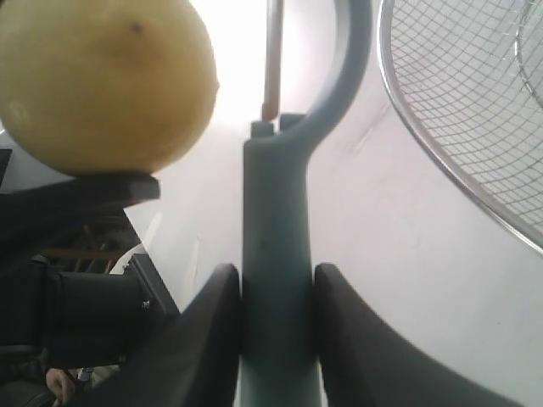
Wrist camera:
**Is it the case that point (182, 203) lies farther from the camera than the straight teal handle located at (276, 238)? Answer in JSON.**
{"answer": true}

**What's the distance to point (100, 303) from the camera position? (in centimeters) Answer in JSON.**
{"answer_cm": 41.8}

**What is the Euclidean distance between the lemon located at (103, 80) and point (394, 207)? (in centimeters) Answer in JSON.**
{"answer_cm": 21.7}

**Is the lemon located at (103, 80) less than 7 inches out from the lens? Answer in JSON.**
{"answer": true}

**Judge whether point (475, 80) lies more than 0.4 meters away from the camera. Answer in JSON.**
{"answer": false}

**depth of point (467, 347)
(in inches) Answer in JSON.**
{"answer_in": 8.7}

